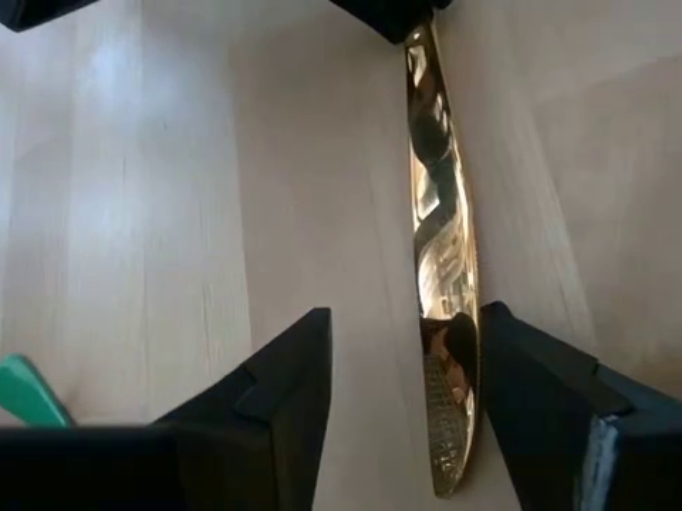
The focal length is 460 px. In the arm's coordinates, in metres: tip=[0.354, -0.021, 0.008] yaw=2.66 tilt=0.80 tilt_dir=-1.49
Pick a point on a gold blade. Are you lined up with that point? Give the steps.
Gold blade: pixel (441, 193)
Going straight down, the gripper lands at: (412, 335)
Offset right in the image ≈ 0.011 m
Offset up in the image ≈ 0.033 m
Image right, in the arm's axes = (cos(yaw), sin(yaw)) = (cos(2.66), sin(2.66)) = (-0.886, 0.463)
Image up, in the arm's axes = (-sin(yaw), cos(yaw)) = (-0.463, -0.886)
Move = offset right × image right + offset up × image up = 0.011 × (-0.886, 0.463) + 0.033 × (-0.463, -0.886) = (-0.025, -0.024) m
New position = tip + move = (0.354, -0.021) + (-0.025, -0.024) = (0.329, -0.045) m
Distance to move = √((-0.025)² + (-0.024)²) = 0.035 m
Lined up (within 0.02 m)? 0.035 ≥ 0.02, so no
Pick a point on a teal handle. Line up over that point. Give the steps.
Teal handle: pixel (24, 396)
Going straight down, the gripper lands at: (412, 335)
Offset right in the image ≈ -0.162 m
Offset up in the image ≈ -0.017 m
Image right, in the arm's axes = (cos(yaw), sin(yaw)) = (cos(2.66), sin(2.66)) = (-0.886, 0.463)
Image up, in the arm's axes = (-sin(yaw), cos(yaw)) = (-0.463, -0.886)
Move = offset right × image right + offset up × image up = -0.162 × (-0.886, 0.463) + (-0.017) × (-0.463, -0.886) = (0.151, -0.060) m
New position = tip + move = (0.354, -0.021) + (0.151, -0.060) = (0.505, -0.081) m
Distance to move = √(0.151² + (-0.060)²) = 0.162 m
Lined up before moving (within 0.02 m)? 0.162 ≥ 0.02, so no
